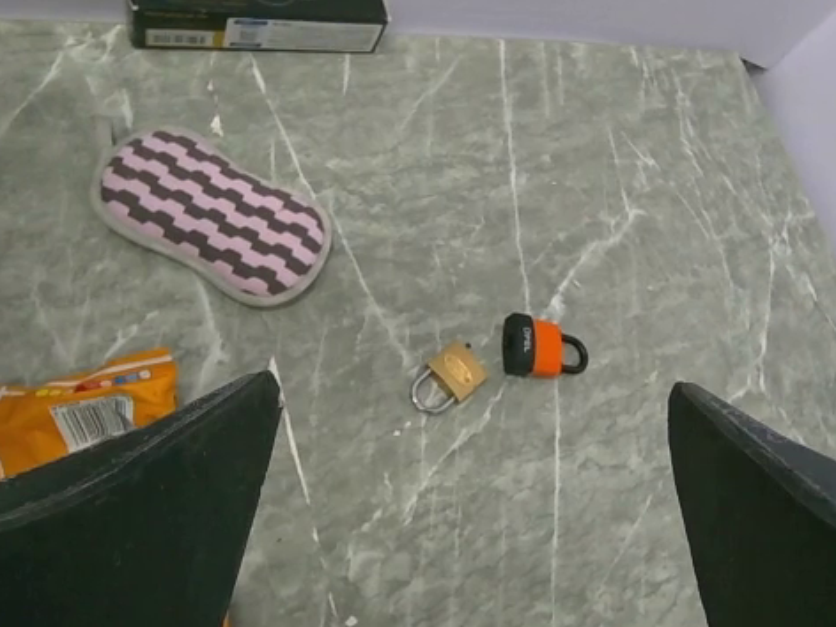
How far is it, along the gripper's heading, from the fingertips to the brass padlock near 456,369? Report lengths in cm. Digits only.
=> 20.7
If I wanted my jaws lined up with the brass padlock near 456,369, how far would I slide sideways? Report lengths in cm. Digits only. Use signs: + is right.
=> -2.8
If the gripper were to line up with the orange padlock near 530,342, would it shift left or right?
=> right
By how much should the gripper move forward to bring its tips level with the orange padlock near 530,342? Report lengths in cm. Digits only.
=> 23.4
